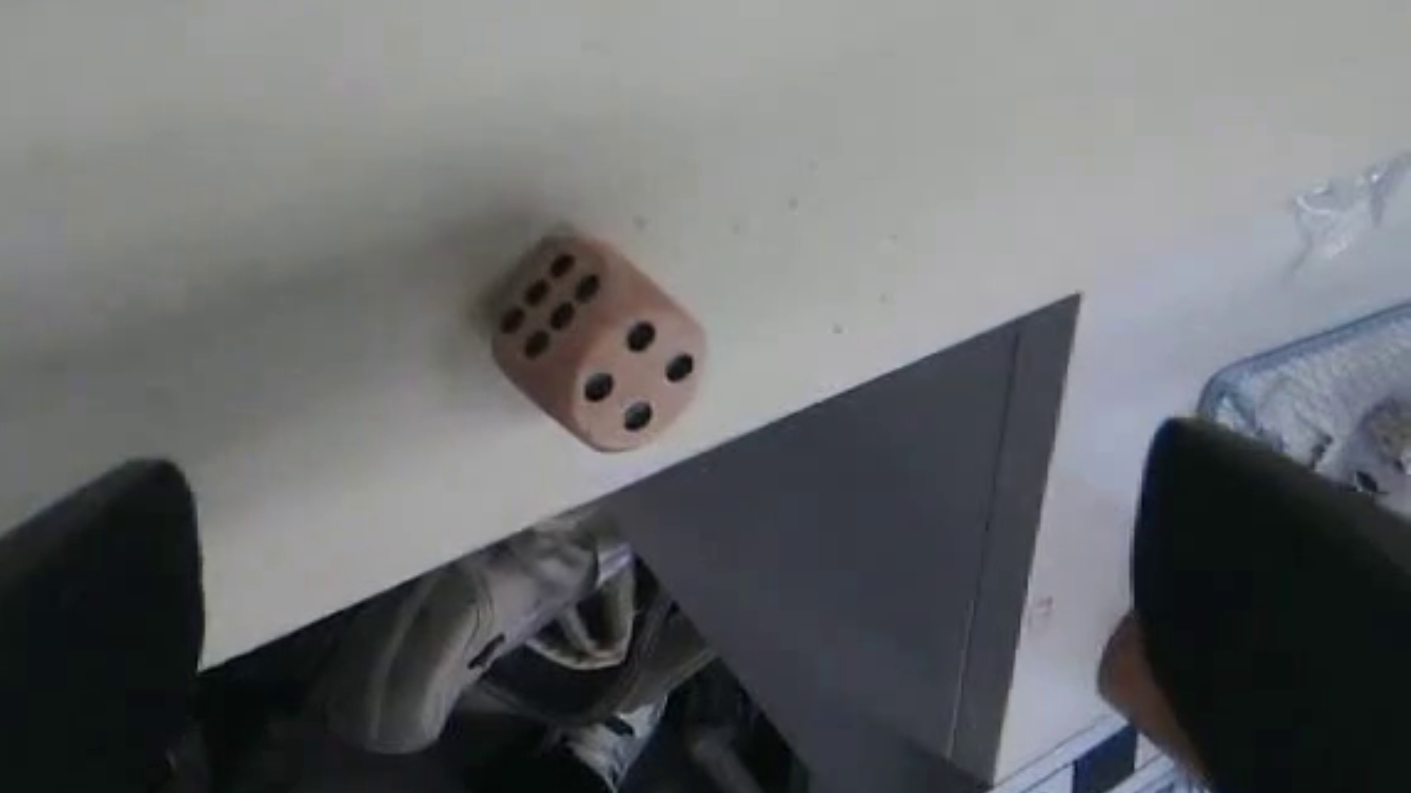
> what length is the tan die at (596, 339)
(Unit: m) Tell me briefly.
Along its longest axis, the tan die at (596, 339) measures 0.040 m.
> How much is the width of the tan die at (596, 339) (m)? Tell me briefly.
The physical width of the tan die at (596, 339) comes out to 0.029 m.
